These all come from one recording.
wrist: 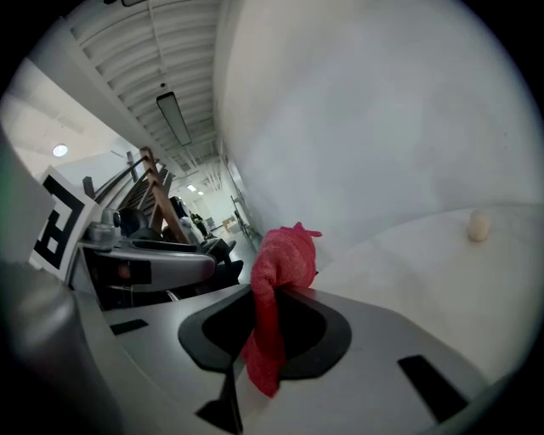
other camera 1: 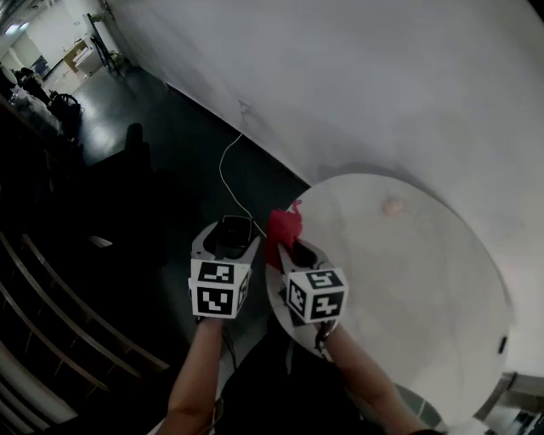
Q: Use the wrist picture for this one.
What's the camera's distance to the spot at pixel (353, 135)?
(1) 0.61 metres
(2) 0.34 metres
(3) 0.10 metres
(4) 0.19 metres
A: (2) 0.34 metres
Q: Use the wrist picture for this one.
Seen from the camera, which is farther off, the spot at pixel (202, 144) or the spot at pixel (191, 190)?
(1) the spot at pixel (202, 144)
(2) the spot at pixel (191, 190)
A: (2) the spot at pixel (191, 190)
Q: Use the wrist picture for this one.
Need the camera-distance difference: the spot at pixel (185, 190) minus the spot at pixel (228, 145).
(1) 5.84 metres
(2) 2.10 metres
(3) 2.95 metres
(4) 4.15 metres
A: (2) 2.10 metres
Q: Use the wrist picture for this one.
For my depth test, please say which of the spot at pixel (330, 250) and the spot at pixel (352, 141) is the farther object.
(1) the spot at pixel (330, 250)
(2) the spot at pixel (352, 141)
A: (1) the spot at pixel (330, 250)
